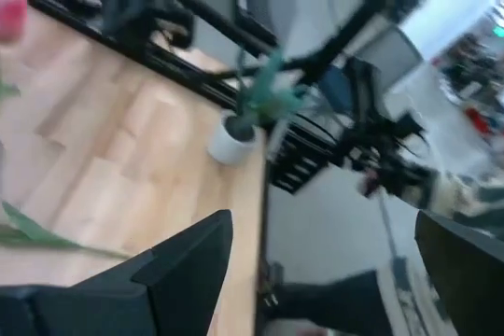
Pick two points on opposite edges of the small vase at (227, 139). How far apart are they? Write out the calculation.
Actual size ≈ 8.9 cm
Opposite edges: (214, 132), (251, 151)
Size in the image = √((251 − 214)² + (151 − 132)²) = 42 px
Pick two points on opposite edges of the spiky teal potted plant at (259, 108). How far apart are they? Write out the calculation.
Actual size ≈ 23.6 cm
Opposite edges: (244, 157), (279, 50)
Size in the image = √((279 − 244)² + (157 − 50)²) = 113 px
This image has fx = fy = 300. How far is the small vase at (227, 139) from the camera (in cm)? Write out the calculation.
Depth = focal length × actual size ÷ size in the image = 300 × 8.9 ÷ 42 = 63.6 cm
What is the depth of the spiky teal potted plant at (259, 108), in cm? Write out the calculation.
Depth = focal length × actual size ÷ size in the image = 300 × 23.6 ÷ 113 = 62.7 cm
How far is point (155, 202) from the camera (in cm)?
52.6
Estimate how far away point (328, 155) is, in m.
0.909
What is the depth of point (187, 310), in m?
0.072
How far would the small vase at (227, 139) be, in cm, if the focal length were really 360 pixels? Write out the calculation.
Depth = focal length × actual size ÷ size in the image = 360 × 8.9 ÷ 42 = 76.3 cm
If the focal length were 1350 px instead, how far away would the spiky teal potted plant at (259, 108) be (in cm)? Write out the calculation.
Depth = focal length × actual size ÷ size in the image = 1350 × 23.6 ÷ 113 = 281.9 cm
